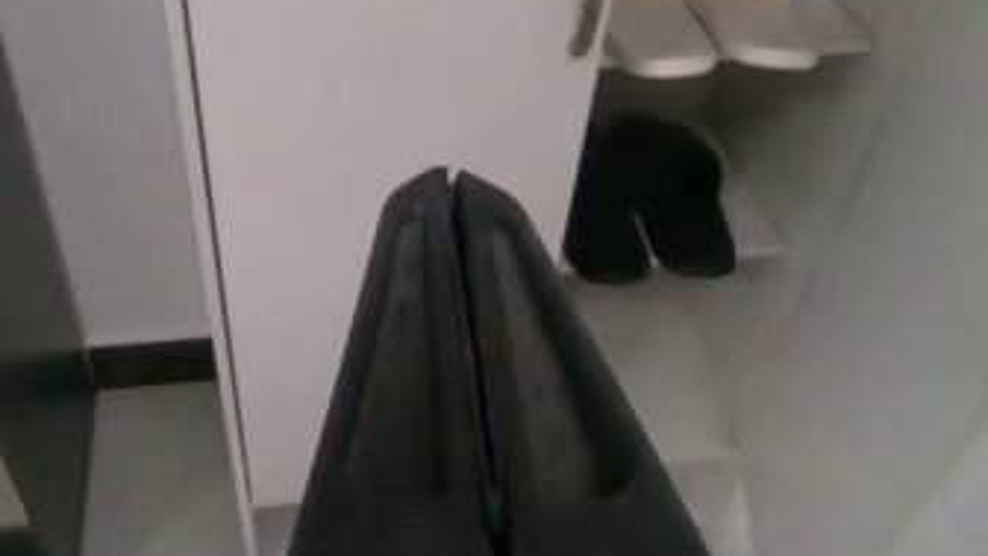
Planning a pinch grasp on the black slipper seen at (666, 163): how wide is it? Round it. 9 centimetres
How far from the camera would you say the black slipper seen at (666, 163) is? Round it. 90 centimetres
